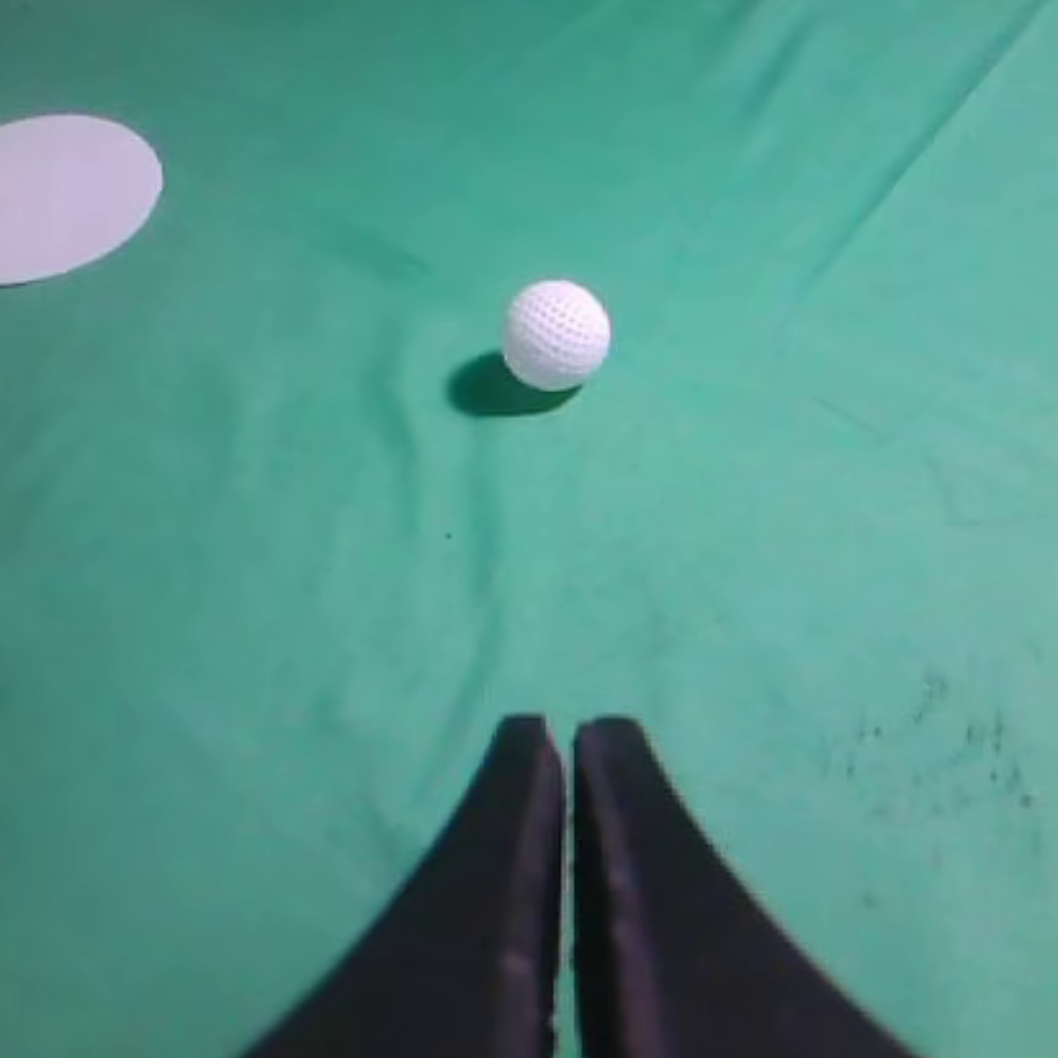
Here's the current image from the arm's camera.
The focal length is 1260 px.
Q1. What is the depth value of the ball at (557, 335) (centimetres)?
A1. Somewhere near 45.4 cm.

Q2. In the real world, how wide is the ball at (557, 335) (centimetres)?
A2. 4.0 cm

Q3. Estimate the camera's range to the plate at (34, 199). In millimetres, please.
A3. Roughly 618 mm.

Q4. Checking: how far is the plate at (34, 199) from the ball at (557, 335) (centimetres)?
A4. Best guess: 31.3 cm.

